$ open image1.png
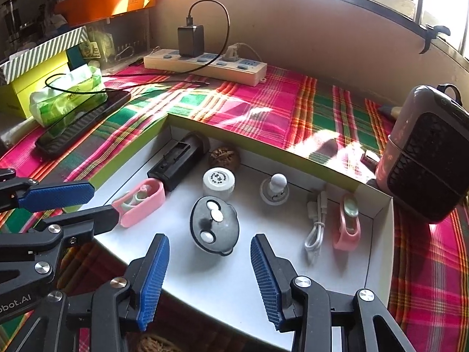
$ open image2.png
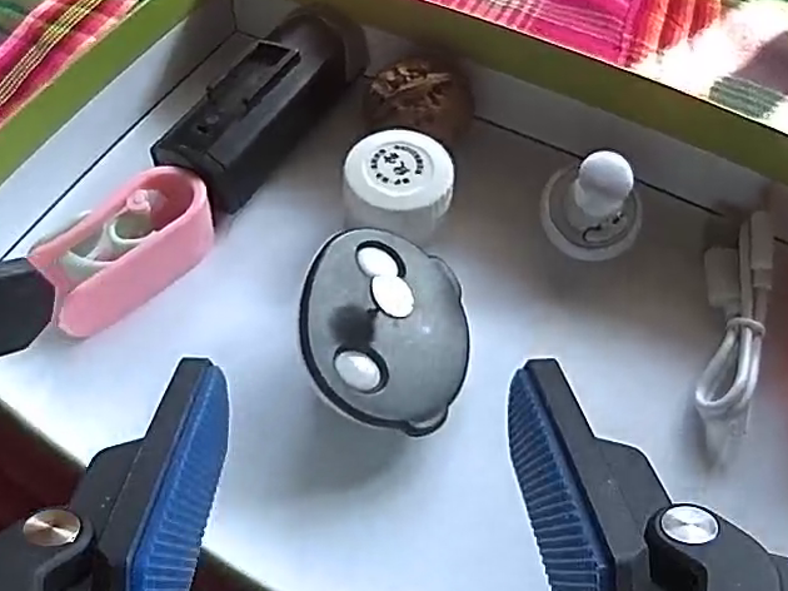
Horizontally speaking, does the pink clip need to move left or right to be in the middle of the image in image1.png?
Right

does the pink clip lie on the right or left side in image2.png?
Left

